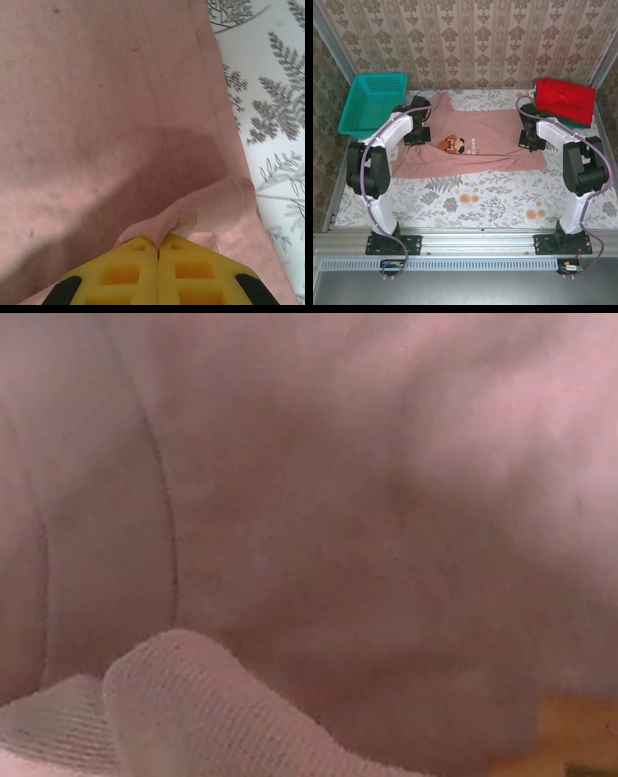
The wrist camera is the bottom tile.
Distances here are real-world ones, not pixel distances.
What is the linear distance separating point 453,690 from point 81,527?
72 millimetres

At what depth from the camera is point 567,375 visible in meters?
0.15

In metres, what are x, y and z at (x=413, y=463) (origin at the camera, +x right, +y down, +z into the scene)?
(0.017, -0.014, 0.159)

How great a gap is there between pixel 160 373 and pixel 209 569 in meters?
0.04

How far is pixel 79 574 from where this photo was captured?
0.536ft

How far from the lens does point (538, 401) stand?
0.16m

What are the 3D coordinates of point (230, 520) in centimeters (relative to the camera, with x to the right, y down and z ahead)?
(-1.4, -0.4, 16.1)

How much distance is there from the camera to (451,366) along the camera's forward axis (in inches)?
6.10

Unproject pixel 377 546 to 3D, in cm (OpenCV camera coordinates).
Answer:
(1.1, 0.0, 16.2)

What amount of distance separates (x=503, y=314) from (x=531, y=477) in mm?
27

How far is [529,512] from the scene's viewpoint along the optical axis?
0.16 metres

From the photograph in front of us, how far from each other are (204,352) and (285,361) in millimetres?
14

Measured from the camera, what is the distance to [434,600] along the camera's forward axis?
16.4 cm

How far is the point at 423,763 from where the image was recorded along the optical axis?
0.559 feet

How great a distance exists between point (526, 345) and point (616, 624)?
51mm

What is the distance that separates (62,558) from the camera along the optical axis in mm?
163

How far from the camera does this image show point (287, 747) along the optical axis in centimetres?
9.1
